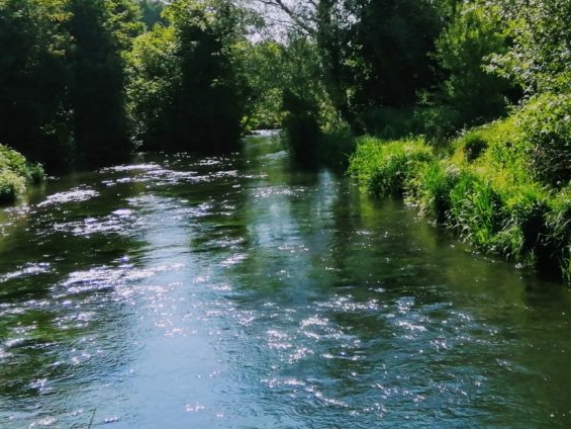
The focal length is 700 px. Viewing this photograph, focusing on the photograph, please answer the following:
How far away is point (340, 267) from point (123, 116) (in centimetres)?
2798

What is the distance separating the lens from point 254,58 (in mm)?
30964

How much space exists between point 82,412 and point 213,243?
680 centimetres

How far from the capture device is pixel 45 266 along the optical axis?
474 inches

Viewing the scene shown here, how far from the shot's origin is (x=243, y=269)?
1100 centimetres

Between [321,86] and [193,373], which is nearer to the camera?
[193,373]

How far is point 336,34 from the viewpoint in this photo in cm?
3076

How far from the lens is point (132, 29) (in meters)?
46.6

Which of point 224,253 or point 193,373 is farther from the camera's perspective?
point 224,253

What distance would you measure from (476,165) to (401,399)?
930cm

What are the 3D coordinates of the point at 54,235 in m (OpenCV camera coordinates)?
(-4.76, 0.40, 14.85)

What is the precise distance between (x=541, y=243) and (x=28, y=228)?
11.1 metres

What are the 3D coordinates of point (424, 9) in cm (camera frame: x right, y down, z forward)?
(611, -898, 2993)

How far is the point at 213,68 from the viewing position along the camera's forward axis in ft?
121

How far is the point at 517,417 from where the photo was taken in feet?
18.8

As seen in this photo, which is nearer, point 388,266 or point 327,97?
point 388,266

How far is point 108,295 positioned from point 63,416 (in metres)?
3.83

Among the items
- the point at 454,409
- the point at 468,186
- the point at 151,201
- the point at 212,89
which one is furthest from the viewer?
the point at 212,89

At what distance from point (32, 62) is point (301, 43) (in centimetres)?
1173

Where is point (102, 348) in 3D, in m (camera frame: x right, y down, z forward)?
(-1.98, 1.44, 7.89)

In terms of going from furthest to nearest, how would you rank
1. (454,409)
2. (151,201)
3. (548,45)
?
1. (151,201)
2. (548,45)
3. (454,409)

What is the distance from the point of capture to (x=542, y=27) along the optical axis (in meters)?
10.5

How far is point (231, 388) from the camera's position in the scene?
6699 mm
